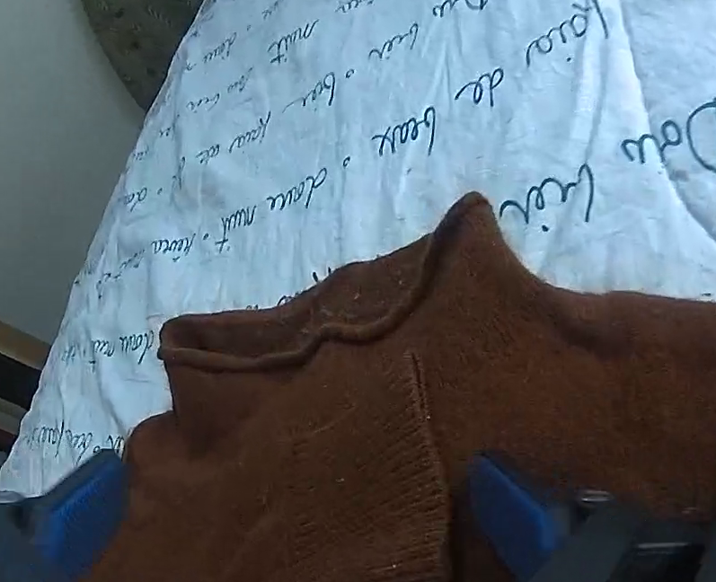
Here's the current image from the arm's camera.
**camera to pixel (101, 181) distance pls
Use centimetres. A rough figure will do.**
106

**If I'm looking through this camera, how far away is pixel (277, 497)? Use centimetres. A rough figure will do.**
22

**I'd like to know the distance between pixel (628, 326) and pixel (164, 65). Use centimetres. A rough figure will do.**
96

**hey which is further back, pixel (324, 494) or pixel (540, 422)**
pixel (324, 494)

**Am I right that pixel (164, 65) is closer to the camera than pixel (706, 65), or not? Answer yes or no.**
No.

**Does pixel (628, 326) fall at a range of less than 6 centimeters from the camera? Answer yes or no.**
No.

